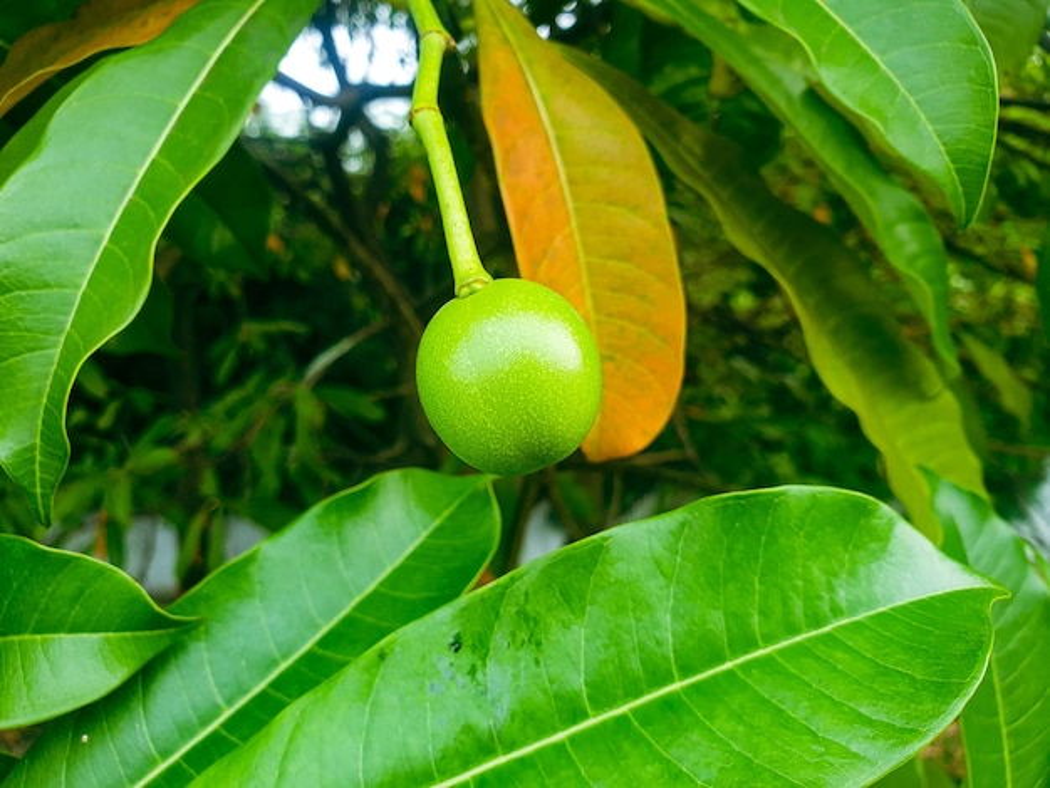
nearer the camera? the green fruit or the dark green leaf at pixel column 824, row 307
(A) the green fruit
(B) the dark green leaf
(A) the green fruit
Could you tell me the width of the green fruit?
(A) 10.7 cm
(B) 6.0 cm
(B) 6.0 cm
